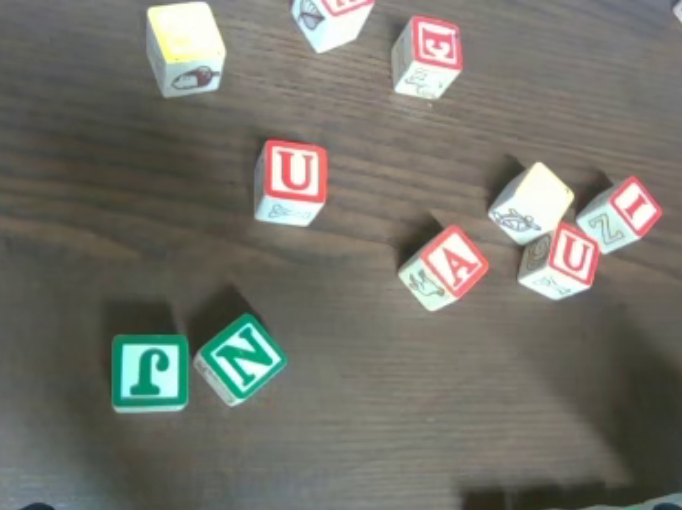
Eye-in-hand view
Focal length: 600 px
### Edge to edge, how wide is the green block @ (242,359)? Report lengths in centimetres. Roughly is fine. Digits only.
3

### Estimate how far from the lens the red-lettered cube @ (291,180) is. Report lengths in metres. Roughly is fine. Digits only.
0.29

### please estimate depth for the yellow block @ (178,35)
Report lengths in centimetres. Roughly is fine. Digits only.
28

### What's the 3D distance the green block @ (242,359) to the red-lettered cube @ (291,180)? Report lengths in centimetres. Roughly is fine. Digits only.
9

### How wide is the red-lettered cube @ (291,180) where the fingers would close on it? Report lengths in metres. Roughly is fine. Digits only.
0.03

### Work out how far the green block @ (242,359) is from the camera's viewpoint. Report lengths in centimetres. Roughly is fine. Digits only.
26

